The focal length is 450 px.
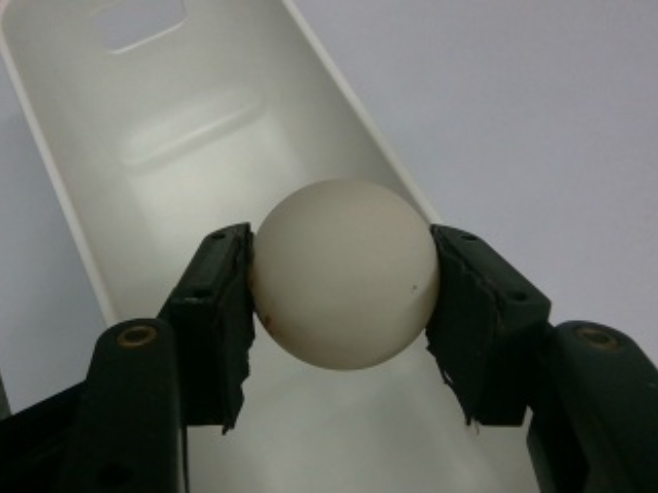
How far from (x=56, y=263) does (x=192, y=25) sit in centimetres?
13.7

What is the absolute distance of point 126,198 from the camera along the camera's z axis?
224mm

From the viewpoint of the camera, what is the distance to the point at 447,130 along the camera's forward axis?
0.24m

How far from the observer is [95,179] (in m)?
0.19

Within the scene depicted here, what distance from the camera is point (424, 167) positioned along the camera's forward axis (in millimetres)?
237

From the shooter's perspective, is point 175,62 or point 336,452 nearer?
point 336,452

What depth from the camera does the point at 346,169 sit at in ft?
0.63

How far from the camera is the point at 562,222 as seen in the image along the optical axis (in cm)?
22.8

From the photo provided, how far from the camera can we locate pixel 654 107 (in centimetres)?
25.0

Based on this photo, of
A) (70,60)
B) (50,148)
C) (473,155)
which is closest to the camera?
(50,148)

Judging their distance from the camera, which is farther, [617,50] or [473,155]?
[617,50]

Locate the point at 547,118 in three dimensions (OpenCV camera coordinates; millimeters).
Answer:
(117, -69, 248)

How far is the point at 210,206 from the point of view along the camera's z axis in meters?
0.23

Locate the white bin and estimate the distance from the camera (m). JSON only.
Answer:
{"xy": [48, 163], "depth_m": 0.134}

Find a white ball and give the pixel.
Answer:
(342, 272)

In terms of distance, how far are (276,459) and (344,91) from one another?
0.15 meters

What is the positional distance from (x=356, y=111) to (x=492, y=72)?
0.16m

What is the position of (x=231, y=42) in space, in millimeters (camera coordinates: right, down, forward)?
(-48, -101, 217)

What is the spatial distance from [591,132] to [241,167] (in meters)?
0.19
